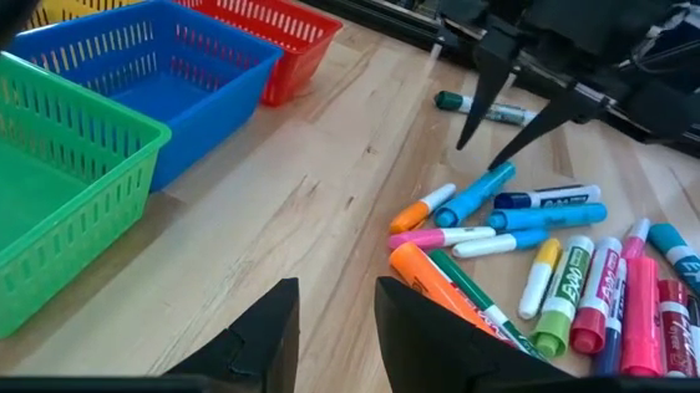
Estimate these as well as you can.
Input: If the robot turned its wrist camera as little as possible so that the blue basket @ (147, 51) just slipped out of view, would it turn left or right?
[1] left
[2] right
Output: [2]
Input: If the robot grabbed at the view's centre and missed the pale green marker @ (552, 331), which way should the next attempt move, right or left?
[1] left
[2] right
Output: [2]
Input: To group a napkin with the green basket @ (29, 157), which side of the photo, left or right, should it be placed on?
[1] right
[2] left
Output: [2]
